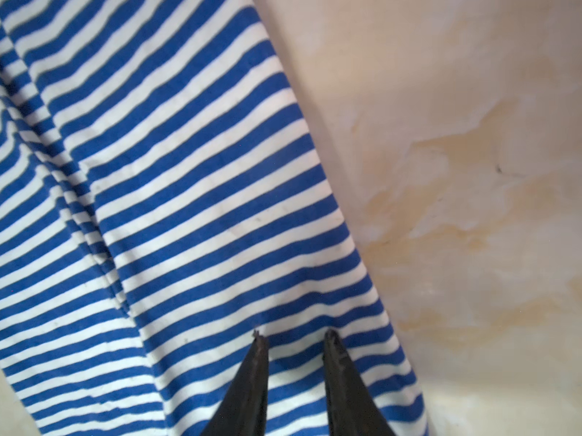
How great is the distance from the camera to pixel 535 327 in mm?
80

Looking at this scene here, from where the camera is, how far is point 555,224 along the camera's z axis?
72mm

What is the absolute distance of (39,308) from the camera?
4.93 inches

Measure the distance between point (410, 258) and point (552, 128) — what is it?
5.2 cm

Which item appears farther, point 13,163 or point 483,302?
point 13,163

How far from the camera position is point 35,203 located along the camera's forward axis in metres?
0.11

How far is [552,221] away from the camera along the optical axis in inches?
2.83

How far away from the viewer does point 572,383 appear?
8.1 centimetres

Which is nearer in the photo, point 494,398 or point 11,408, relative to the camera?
point 494,398

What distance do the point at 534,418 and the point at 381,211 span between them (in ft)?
0.28

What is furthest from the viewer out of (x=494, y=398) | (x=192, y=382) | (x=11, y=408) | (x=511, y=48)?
(x=11, y=408)

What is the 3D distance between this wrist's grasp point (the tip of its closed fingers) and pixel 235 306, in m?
0.03

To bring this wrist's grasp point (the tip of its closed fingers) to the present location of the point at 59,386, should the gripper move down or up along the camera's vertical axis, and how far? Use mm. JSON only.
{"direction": "down", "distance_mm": 38}

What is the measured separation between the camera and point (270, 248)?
91 millimetres

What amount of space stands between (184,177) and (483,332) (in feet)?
0.38

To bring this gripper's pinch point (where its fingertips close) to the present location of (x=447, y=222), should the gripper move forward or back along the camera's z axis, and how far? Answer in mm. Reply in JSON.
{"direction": "back", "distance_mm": 17}

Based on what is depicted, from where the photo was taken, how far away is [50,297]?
12.2 cm

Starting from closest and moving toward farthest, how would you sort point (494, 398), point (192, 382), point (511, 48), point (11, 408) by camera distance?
point (511, 48), point (494, 398), point (192, 382), point (11, 408)

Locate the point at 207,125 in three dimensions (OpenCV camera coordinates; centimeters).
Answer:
(-2.9, -3.0, 8.4)

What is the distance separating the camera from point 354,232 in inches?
3.42

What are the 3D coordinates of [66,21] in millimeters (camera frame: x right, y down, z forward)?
(-79, -64, 84)

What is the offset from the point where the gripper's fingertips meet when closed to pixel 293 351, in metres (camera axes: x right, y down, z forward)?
(0.000, 0.002, 0.002)

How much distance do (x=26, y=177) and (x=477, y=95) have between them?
0.17 meters

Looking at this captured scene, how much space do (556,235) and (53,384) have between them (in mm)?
232

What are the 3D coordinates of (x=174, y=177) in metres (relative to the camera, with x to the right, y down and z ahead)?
(-0.043, -0.014, 0.091)

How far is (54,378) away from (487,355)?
20.4 centimetres

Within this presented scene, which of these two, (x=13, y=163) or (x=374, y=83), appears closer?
(x=374, y=83)
